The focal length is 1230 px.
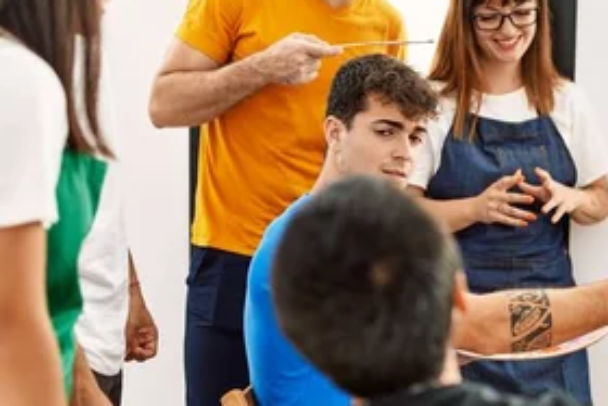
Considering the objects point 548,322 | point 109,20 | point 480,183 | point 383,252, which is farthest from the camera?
point 109,20

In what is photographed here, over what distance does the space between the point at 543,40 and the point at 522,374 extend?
680mm

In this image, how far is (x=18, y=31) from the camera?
1116 mm

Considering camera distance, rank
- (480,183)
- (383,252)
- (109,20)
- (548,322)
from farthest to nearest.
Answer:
(109,20)
(480,183)
(548,322)
(383,252)

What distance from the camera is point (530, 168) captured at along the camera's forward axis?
2.47m

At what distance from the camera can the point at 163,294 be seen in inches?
115

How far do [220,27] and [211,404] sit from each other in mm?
763

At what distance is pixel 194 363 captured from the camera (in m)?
2.55

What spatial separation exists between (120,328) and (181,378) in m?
0.89

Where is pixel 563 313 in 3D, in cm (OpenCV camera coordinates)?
(37, 16, 173)

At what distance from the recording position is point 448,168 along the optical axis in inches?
96.6

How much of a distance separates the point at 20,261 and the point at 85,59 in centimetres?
22

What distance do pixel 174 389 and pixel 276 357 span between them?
4.54 feet

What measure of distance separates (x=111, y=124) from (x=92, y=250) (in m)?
0.51

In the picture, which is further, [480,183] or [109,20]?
[109,20]

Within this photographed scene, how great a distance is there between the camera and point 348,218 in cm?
92

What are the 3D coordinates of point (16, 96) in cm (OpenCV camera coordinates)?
(-24, -9, 105)

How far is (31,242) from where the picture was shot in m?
1.05

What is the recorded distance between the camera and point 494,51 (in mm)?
2443

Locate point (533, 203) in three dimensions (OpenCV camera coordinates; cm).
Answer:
(46, 0, 247)

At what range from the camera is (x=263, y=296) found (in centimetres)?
159

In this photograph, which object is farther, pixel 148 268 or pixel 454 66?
pixel 148 268

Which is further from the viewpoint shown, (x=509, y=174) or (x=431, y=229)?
(x=509, y=174)
